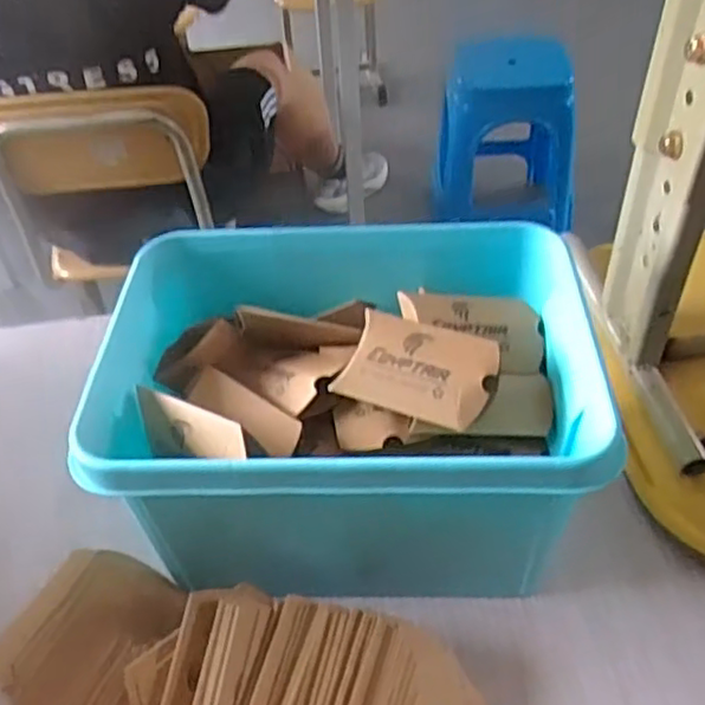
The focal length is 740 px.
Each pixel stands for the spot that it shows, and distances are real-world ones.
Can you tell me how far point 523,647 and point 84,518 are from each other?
338 millimetres

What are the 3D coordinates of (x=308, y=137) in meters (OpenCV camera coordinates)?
(-0.110, -0.532, 1.835)

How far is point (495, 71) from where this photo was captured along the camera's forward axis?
1668 millimetres

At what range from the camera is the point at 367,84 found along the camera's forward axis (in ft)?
8.478

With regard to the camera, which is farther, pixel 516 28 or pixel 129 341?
pixel 516 28

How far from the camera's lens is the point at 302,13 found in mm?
2343

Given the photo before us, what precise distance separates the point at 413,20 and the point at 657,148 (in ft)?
7.147

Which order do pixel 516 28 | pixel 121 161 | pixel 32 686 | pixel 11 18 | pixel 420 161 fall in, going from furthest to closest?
pixel 420 161 → pixel 516 28 → pixel 121 161 → pixel 11 18 → pixel 32 686

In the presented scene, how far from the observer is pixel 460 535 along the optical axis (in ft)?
1.453

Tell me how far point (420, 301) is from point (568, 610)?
211mm

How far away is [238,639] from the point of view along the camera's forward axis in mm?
393

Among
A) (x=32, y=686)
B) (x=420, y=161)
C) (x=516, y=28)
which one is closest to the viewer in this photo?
(x=32, y=686)

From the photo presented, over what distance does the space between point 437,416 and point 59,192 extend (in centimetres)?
91.6

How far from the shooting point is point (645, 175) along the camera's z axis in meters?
0.493

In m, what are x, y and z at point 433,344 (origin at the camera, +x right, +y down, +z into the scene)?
(0.045, -0.004, 0.416)

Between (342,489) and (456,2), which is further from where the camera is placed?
(456,2)

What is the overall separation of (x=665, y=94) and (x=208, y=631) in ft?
1.346

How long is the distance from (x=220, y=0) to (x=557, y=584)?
101.2cm

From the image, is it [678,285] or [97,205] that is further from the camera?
[97,205]

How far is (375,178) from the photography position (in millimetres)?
2159

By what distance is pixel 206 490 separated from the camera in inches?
14.47

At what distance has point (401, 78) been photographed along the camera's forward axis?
2.557m

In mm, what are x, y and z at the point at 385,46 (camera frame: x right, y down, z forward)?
(112, -1053, 2549)
